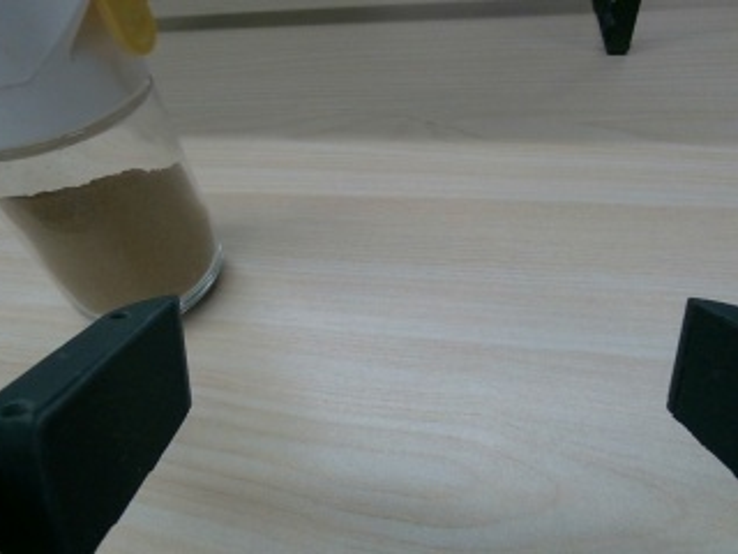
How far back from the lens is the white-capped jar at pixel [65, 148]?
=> 12 cm
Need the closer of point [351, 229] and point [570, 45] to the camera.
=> point [351, 229]
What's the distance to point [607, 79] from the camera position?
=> 25 cm
